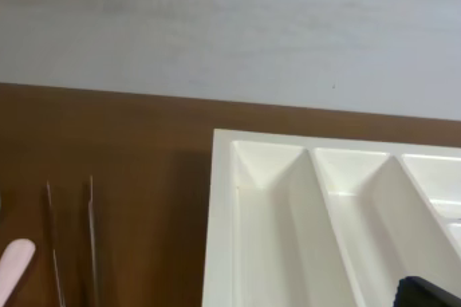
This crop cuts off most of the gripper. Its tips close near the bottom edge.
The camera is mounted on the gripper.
sideways offset the white plastic spoon at [18, 255] vs gripper
1) 133 mm right 2) 133 mm left
2) 133 mm left
What is the projected distance from the fingertips to the white plastic spoon at [18, 255] along the approach direction?
1) 192 mm 2) 844 mm 3) 92 mm 4) 403 mm
1) 192 mm
